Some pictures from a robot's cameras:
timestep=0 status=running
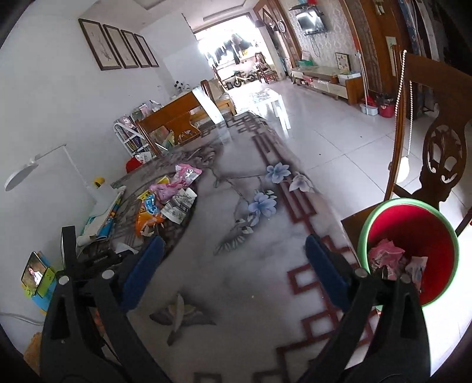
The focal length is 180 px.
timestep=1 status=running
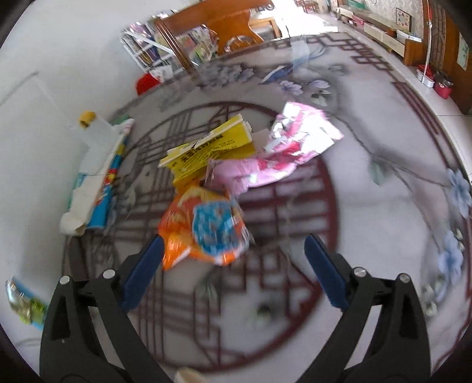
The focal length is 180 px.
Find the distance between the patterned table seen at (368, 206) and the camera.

Roughly 14.0 cm

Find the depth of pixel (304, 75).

Roughly 25.8 cm

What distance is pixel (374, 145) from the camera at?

Roughly 16.2 cm

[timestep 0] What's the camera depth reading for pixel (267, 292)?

Roughly 20.4 cm

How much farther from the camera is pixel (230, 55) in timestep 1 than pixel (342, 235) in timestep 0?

18.0 cm

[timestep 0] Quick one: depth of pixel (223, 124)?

Roughly 74.8 cm

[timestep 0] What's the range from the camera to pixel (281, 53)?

Roughly 369.7 cm

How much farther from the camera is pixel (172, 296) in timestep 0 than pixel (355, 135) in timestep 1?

7.4 cm

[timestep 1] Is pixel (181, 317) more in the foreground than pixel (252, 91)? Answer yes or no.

Yes

